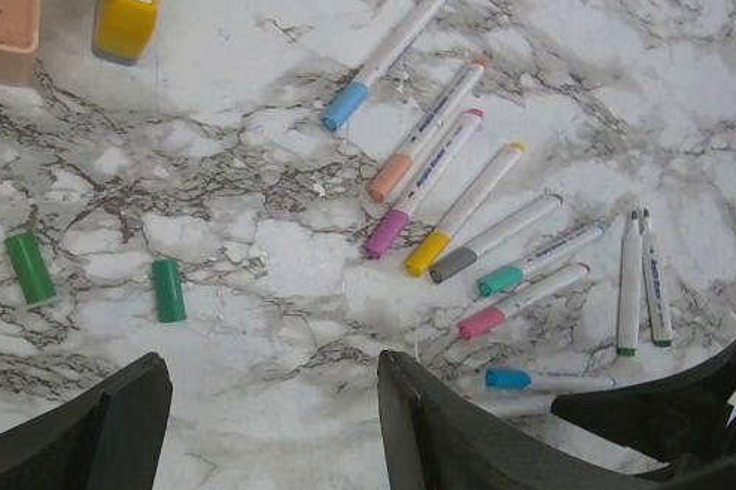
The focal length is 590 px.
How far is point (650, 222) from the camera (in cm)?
46.1
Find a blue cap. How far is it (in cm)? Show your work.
Position in the image: (352, 94)
Edge pixels: (325, 127), (362, 84)
Size in the image = sqrt((362 - 325)^2 + (127 - 84)^2) = 57 px
True size ≈ 3.3 cm
Distance from the camera = focal length * true size / size in the image = 590 * 3.3 / 57 = 34.2 cm
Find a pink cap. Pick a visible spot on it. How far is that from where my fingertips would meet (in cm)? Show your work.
Where the fingertips would meet: pixel (272, 365), depth ≈ 14.9 cm
Pink cap: pixel (395, 221), depth ≈ 33.8 cm
Forward = object depth - fingertip depth = 33.8 - 14.9 = 18.9 cm
Right of the fingertips ≈ 6.2 cm
Down from the fingertips ≈ -6.0 cm
Straight-line distance = sqrt(forward^2 + right^2 + down^2) = sqrt(18.9^2 + 6.2^2 + (-6.0)^2) = 20.8 cm
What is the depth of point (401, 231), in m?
0.342
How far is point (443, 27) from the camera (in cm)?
36.8
